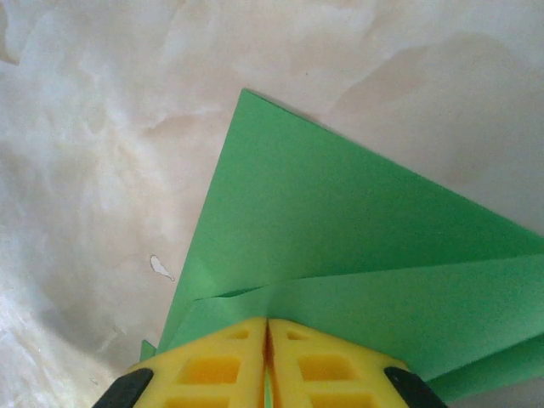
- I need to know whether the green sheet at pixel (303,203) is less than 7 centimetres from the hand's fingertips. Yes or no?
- yes
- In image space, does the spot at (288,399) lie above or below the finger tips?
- below
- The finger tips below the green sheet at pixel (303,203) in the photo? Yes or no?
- yes
